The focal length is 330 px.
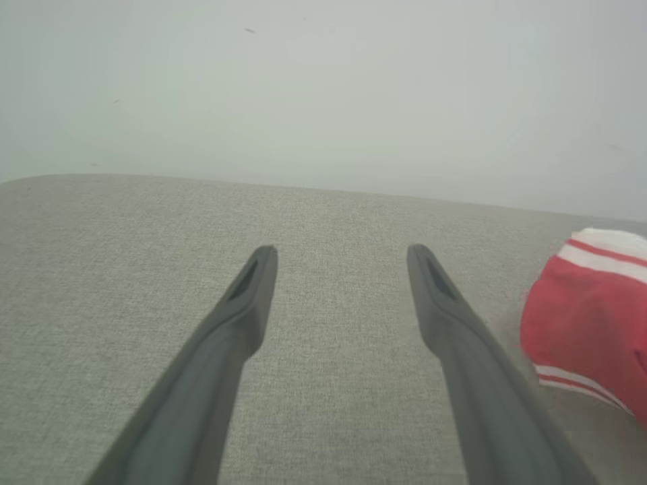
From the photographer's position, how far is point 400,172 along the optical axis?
57.3cm

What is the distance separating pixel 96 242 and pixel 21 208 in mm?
120

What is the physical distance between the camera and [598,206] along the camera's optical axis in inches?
23.88

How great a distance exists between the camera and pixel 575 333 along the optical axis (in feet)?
0.522

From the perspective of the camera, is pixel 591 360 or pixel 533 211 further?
pixel 533 211

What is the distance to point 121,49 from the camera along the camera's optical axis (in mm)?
478

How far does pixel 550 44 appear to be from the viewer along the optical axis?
1.495 ft

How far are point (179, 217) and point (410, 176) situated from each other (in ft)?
1.295

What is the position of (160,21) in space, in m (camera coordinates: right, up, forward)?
(-0.227, 0.308, 0.457)

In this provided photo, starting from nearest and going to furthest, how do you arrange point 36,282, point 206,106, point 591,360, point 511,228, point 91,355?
point 591,360 < point 91,355 < point 36,282 < point 511,228 < point 206,106

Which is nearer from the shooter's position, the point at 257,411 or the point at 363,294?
the point at 257,411

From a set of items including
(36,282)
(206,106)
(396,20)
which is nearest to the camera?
(36,282)

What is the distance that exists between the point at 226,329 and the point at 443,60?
0.534 metres

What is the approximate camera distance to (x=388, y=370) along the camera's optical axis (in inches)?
8.01

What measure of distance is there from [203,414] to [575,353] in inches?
7.27

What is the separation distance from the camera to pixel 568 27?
442 millimetres

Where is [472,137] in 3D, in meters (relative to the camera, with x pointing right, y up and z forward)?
(0.254, 0.180, 0.538)

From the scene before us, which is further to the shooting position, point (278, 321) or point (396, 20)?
point (396, 20)

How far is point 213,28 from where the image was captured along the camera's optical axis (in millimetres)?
461

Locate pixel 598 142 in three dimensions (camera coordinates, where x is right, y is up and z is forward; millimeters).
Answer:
(495, 181, 536)

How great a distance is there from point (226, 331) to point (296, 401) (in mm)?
129

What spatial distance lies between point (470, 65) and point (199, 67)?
1.333 ft

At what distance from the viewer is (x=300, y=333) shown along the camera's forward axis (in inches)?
8.74
